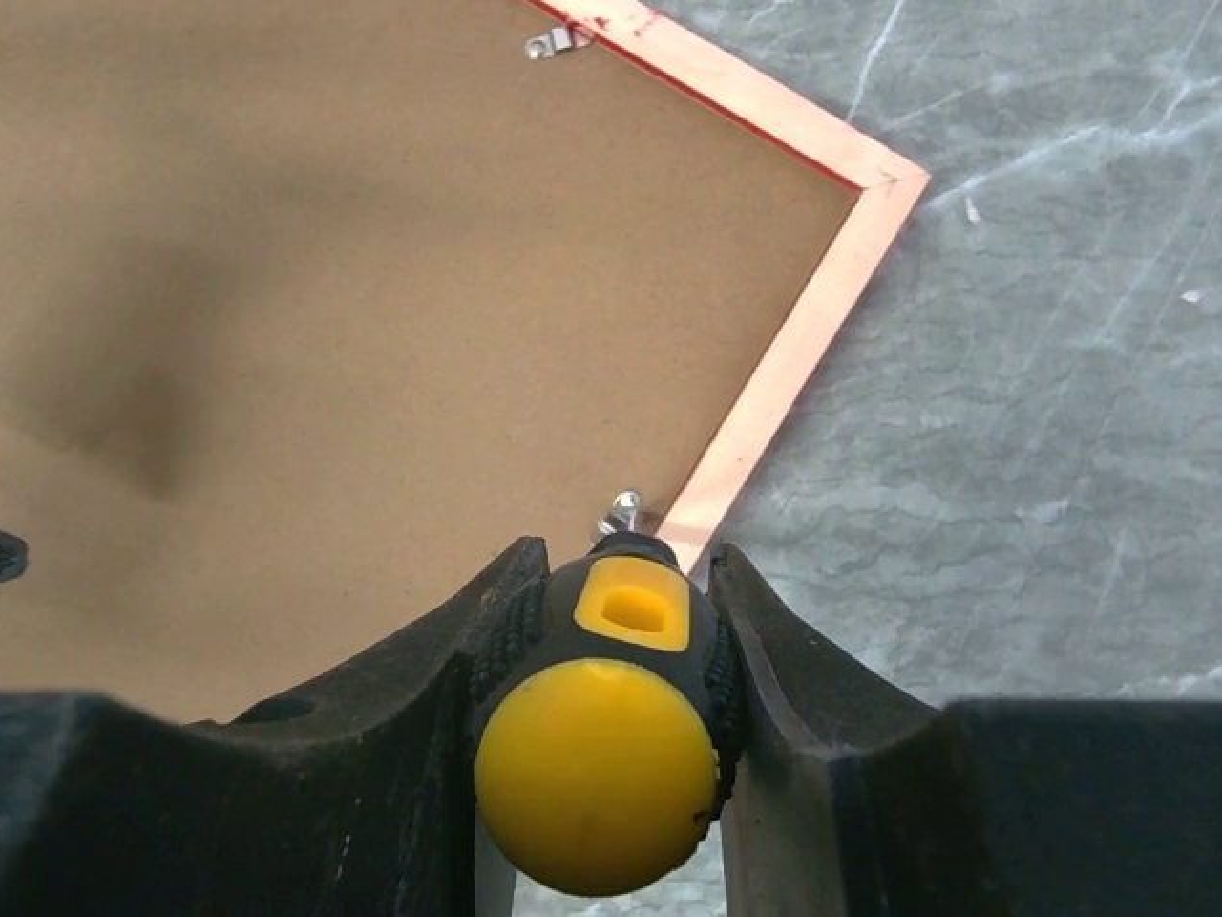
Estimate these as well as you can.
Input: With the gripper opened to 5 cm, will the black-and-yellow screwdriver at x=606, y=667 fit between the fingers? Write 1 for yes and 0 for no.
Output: 1
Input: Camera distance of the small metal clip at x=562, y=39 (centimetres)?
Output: Roughly 27.1 cm
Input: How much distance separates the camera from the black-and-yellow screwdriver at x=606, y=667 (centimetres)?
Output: Roughly 9.0 cm
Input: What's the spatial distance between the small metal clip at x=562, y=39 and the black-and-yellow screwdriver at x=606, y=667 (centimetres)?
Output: Roughly 24.3 cm
